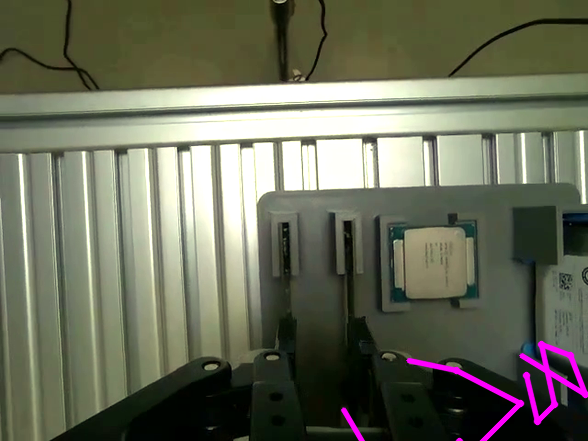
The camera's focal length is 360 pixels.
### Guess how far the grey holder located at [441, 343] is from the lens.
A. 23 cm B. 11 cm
A. 23 cm

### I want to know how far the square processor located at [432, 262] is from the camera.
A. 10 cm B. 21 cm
B. 21 cm

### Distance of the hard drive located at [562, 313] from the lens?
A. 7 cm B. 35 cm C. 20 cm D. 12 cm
C. 20 cm

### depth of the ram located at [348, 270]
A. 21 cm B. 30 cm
A. 21 cm

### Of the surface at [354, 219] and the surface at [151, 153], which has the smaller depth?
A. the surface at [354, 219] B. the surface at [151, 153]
A. the surface at [354, 219]

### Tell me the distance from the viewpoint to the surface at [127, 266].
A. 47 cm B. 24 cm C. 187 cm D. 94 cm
B. 24 cm

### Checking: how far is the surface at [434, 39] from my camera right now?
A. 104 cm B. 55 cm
A. 104 cm

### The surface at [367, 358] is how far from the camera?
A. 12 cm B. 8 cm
A. 12 cm

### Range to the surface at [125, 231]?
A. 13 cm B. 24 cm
B. 24 cm

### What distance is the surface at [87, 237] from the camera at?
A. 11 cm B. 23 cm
B. 23 cm

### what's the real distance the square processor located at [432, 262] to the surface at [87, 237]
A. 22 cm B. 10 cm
A. 22 cm

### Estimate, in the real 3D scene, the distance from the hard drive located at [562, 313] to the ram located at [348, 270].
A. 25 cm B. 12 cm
B. 12 cm

